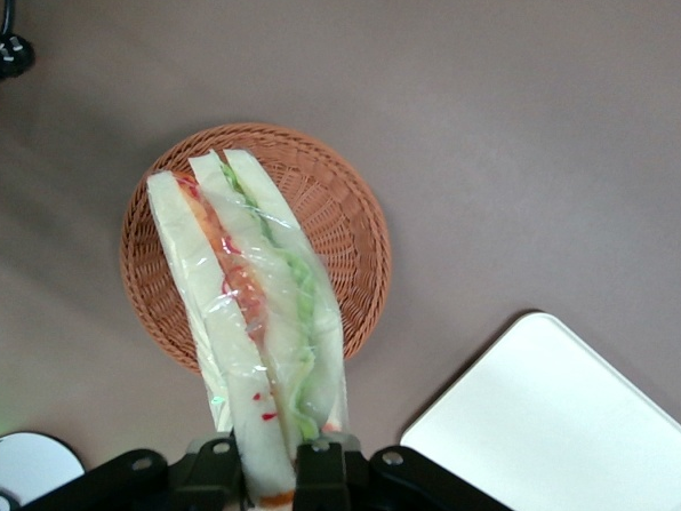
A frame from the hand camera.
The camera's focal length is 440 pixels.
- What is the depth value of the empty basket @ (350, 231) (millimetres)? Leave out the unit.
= 505
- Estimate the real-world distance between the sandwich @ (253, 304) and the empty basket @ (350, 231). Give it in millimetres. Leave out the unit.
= 371
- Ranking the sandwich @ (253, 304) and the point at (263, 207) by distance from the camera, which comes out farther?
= point at (263, 207)
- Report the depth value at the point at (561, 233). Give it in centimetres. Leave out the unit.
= 51.1
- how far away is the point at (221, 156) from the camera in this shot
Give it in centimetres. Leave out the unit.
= 20.8
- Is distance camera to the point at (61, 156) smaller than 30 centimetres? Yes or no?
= no
